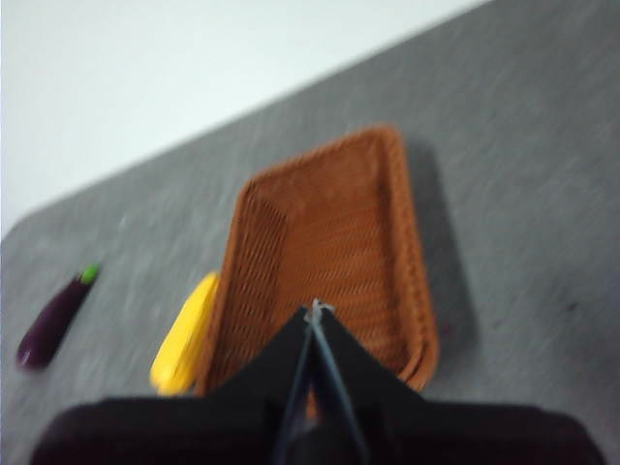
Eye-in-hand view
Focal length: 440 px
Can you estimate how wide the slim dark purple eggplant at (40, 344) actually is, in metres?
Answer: About 0.041m
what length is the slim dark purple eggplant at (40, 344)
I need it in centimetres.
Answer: About 14.3cm
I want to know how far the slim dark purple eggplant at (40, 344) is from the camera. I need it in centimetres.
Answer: About 56.4cm
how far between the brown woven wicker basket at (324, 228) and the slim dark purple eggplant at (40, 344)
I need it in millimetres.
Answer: About 405mm
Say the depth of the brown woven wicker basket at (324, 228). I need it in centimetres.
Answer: About 46.9cm
